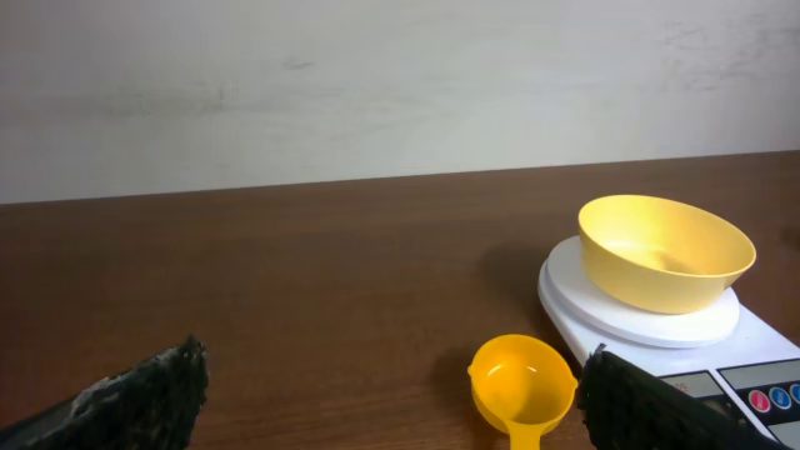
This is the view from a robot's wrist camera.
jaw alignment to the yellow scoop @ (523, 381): Right by 3.1 inches / down by 5.2 inches.
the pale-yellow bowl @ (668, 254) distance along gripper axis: 9.4 inches.
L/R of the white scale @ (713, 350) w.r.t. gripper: Right.
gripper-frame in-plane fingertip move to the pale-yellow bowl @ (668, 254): Right by 9.3 inches / down by 4.2 inches.
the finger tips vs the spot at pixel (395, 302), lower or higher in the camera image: Lower.
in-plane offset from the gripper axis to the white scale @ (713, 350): Right by 8.8 inches / down by 5.3 inches.
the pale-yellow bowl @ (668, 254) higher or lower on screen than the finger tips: Higher.
